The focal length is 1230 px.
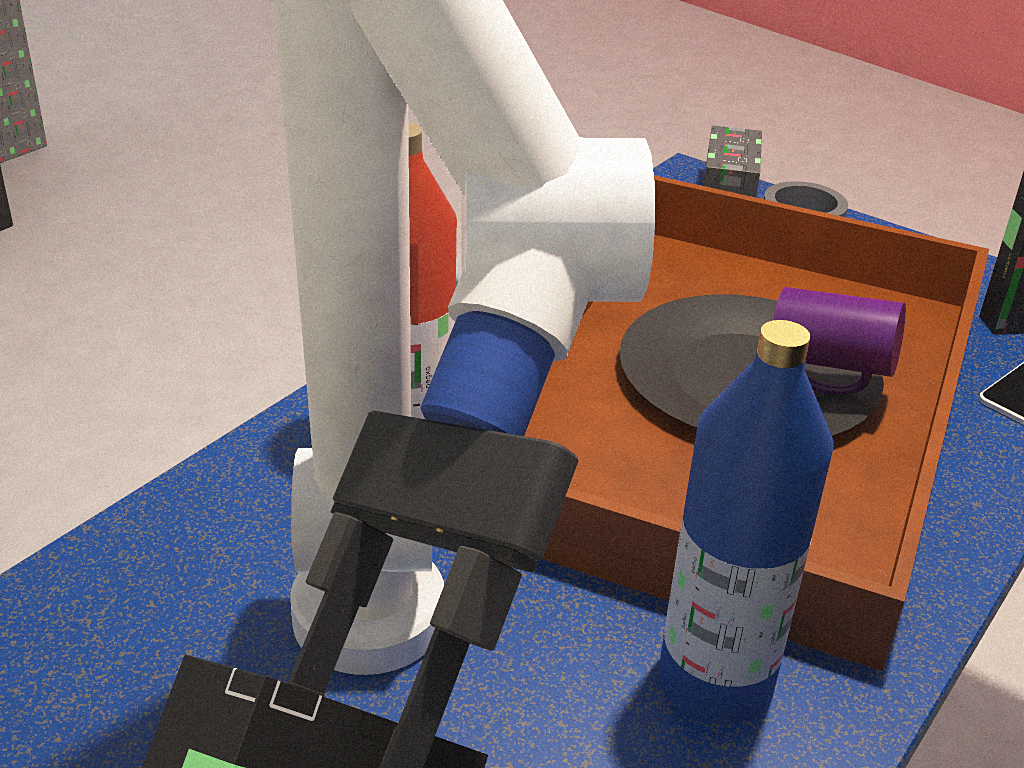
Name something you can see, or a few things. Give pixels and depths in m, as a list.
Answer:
- box (734, 160): 1.523 m
- mug (846, 333): 1.152 m

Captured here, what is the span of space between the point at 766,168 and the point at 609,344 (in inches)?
97.59

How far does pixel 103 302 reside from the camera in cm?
286.6

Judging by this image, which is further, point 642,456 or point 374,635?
point 642,456

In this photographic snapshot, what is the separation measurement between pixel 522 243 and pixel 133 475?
1893 mm

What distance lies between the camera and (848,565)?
103.5 centimetres

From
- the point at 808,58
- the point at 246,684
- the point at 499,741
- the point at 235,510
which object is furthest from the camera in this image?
the point at 808,58

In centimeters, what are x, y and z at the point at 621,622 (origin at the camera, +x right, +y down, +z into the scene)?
(8.7, 18.9, 97.5)

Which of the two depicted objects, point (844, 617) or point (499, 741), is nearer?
point (499, 741)

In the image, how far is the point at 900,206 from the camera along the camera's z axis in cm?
344.8

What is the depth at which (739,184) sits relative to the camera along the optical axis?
151.0 centimetres

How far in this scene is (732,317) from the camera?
52.49 inches

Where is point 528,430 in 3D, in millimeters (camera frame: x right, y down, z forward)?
(16, 44, 1171)

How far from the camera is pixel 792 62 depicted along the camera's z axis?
4.349 meters

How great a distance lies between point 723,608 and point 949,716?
4.306 feet

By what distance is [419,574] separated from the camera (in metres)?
0.960

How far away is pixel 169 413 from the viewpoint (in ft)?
8.292

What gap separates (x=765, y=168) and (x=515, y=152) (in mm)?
3127
